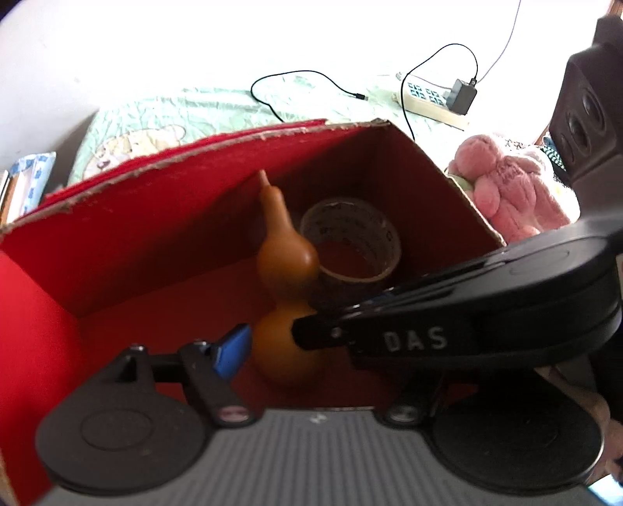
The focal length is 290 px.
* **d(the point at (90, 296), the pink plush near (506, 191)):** 38 centimetres
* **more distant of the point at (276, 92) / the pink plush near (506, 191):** The point at (276, 92)
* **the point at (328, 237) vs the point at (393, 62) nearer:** The point at (328, 237)
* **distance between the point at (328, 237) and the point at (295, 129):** 13 centimetres
